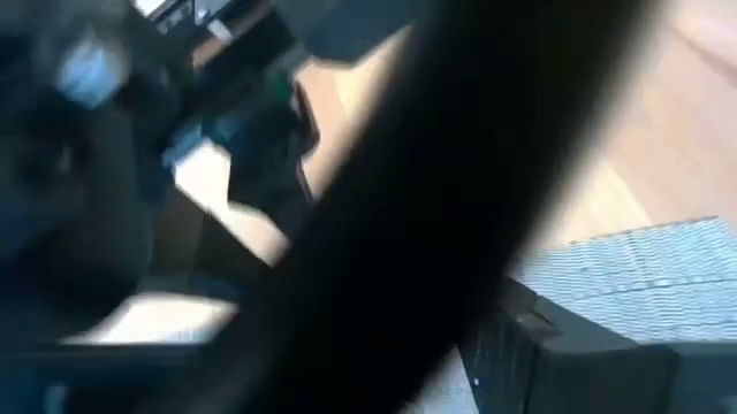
> How far back from the lens is the surface at (x=525, y=385)? A rough figure will do.
0.06m
> distance the surface at (x=621, y=312) and the surface at (x=525, y=385)
A rough figure will do.
0.07m
> How far away from the viewer does the surface at (x=275, y=73) sit? A rough figure will do.
0.10m
> Which one is more distant from the lens: the surface at (x=225, y=378) or the surface at (x=635, y=225)?
The surface at (x=635, y=225)
